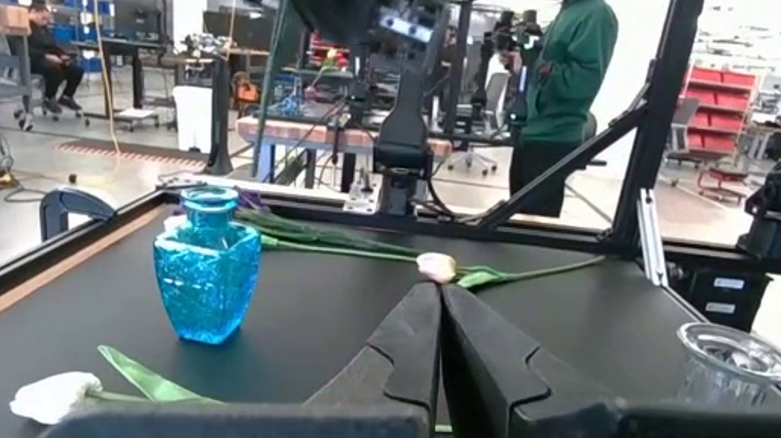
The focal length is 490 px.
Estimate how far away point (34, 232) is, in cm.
270.0
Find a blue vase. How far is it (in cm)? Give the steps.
Location: (207, 250)
Edge pixels: (207, 187), (207, 343)
Size in pixels = 343 − 187 = 156 px
Real size ≈ 13.3 cm
Depth = focal length × real size ÷ size in pixels = 490 × 13.3 ÷ 156 = 41.8 cm
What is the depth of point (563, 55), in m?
1.761
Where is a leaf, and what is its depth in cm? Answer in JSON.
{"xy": [156, 387], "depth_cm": 33.3}
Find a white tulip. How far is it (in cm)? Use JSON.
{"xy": [46, 400], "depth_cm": 32.0}
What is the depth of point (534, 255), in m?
0.727
